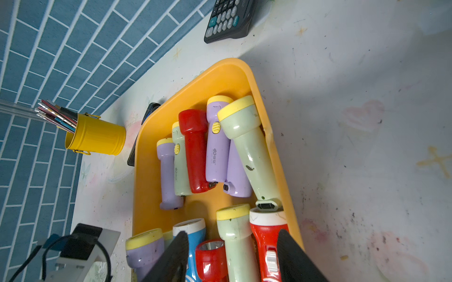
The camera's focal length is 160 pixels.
Q1. Tool tip moves 5.1 centimeters along its heading. Still short of the long pale green flashlight at pixel (252, 151) afterwards? Return JSON.
A1. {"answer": true}

Q2. The long pale green flashlight at pixel (252, 151) sits on which side of the fingers, left or right? Return JSON.
A2. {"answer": "right"}

